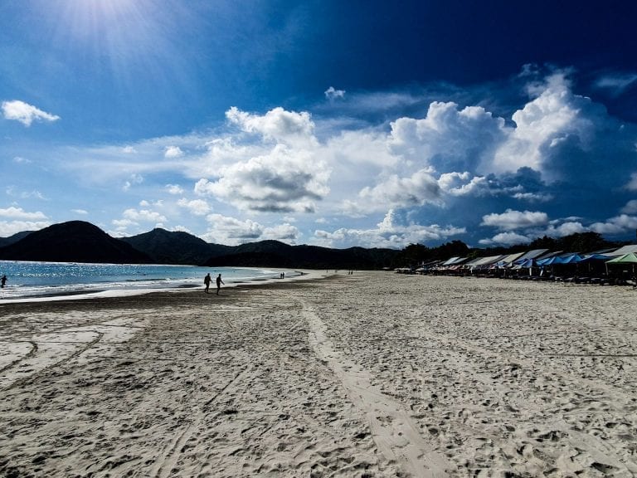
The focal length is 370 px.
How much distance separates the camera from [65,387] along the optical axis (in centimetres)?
633

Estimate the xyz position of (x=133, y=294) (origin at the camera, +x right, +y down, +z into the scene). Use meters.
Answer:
(-14.59, 4.37, 28.53)

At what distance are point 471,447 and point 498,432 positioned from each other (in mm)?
579

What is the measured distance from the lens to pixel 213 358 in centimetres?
844

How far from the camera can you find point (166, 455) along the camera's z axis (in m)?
4.15

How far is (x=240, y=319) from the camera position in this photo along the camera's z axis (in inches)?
583

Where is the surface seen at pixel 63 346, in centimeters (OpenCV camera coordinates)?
(-669, 283, 944)

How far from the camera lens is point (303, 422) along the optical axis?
199 inches

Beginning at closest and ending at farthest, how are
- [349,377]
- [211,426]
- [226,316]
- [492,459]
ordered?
[492,459], [211,426], [349,377], [226,316]

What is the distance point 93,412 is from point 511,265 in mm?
53200

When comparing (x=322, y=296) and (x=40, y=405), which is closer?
(x=40, y=405)

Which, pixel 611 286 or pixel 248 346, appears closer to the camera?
pixel 248 346

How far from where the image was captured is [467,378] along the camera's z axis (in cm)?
689

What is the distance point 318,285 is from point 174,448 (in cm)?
3829

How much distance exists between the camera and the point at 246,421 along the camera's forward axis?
16.7 ft

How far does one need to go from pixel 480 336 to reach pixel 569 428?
5.87 meters

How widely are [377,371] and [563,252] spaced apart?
45.6m

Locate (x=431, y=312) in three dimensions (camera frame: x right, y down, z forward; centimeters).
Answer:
(486, 319, 1619)

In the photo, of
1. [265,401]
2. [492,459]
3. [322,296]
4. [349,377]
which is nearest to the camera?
[492,459]

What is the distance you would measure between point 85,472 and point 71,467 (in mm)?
226

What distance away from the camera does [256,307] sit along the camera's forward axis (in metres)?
19.4

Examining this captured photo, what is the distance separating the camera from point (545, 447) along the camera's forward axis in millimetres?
4401

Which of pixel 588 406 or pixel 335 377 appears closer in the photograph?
pixel 588 406
